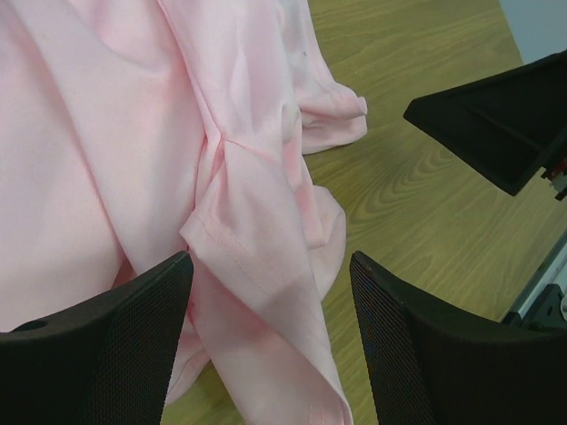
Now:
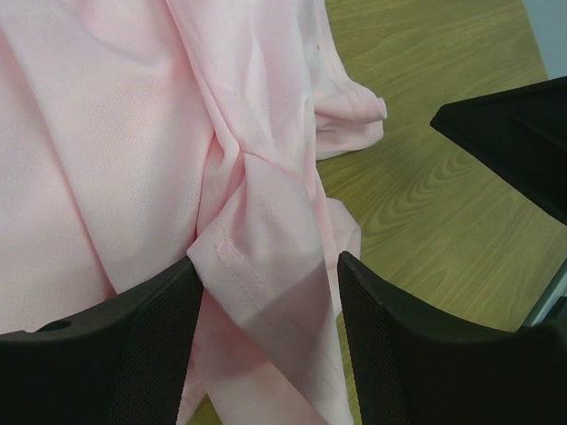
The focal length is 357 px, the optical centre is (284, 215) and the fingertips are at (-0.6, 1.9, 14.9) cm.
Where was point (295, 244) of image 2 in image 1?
[276, 220]
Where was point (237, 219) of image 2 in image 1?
[220, 198]
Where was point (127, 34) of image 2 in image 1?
[134, 44]
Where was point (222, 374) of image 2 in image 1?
[221, 335]
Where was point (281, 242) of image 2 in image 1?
[263, 218]
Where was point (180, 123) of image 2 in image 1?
[180, 117]
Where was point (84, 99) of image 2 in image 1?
[100, 97]
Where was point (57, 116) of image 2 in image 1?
[78, 112]
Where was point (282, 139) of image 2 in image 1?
[261, 130]
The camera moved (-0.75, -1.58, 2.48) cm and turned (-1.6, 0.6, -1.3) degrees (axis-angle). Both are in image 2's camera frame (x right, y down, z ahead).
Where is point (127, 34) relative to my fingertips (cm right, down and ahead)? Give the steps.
Match in image 1: (134, 44)
Lens distortion: small
Corrected for the turn = (134, 44) rotated by (1.6, -0.6, 1.3) degrees = (132, 27)
Disparity in y = 27 − 34 = -7 px, too small to triangulate
Estimated depth ≈ 15.8 cm
Right of the camera ≈ -7.0 cm
Down from the camera ≈ -8.2 cm
Offset = (right, down, depth) − fingertips = (-7.0, -8.2, 15.8) − (-0.6, 1.9, 14.9) = (-6.4, -10.1, 0.9) cm
Between the fingers? no
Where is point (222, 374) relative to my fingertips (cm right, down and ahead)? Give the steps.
Match in image 1: (221, 335)
Lens distortion: small
Corrected for the turn = (221, 335) rotated by (1.6, -0.6, 1.3) degrees = (215, 323)
Disparity in y = 323 − 374 = -51 px
Pixels from centre = 323 − 215 = 108 px
Depth = (focal length × move down − pixels from centre × move ahead) ÷ disparity = (357 × (-1.58) − 108 × 2.48) ÷ (-51) = (-564.06 − 267.84) ÷ (-51) = -831.9 ÷ (-51) = 16.3 cm
Right of the camera = (x − centre x) × depth ÷ focal length = (222 − 284) × 16.3 ÷ 357 = -2.8 cm
Down from the camera = (y − centre y) × depth ÷ focal length = (374 − 215) × 16.3 ÷ 357 = 7.3 cm
Offset = (right, down, depth) − fingertips = (-2.8, 7.3, 16.3) − (-0.6, 1.9, 14.9) = (-2.2, 5.4, 1.4) cm
Between the fingers? no
